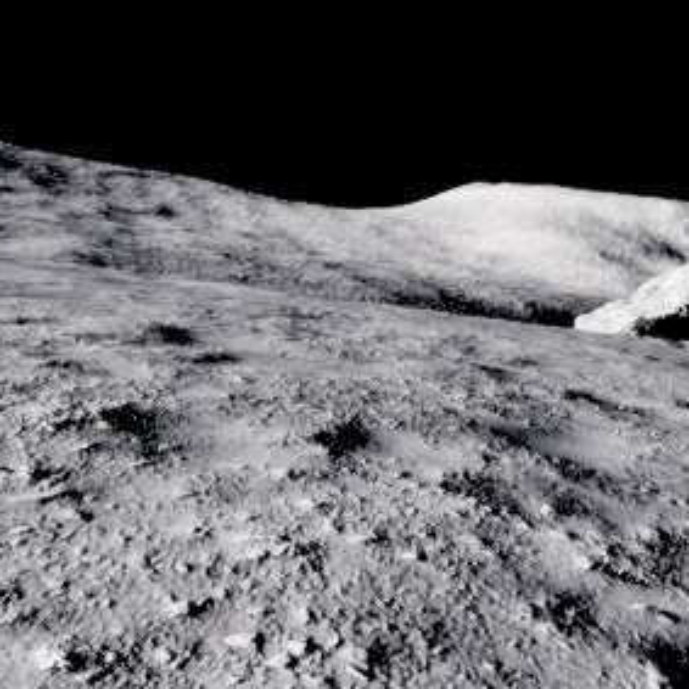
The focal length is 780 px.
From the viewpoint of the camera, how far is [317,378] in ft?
19.1

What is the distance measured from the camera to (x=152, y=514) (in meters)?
2.82

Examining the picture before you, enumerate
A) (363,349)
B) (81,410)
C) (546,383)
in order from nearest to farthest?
(81,410), (546,383), (363,349)

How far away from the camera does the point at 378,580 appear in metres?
2.44

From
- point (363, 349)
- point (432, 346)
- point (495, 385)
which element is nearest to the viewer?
point (495, 385)

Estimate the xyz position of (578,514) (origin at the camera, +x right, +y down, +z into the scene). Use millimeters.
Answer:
(1005, 718, 3297)

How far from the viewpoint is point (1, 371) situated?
15.5ft

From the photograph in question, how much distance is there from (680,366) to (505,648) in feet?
33.6

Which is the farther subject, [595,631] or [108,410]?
[108,410]

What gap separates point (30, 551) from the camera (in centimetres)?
247

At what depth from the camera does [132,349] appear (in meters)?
6.18

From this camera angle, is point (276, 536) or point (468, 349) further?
point (468, 349)

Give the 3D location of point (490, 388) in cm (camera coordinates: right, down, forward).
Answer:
(124, 36, 646)

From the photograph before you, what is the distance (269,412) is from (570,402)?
287 centimetres

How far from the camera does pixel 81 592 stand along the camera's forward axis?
2250 millimetres

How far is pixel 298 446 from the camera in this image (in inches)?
151

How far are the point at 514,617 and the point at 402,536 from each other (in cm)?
61

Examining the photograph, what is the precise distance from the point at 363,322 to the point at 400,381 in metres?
5.97

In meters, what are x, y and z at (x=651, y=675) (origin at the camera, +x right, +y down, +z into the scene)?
(0.80, 0.85, 2.02)

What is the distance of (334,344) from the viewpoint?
8321mm

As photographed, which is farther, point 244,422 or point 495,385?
point 495,385

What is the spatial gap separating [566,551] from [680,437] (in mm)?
2907

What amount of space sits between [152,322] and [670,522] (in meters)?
6.07
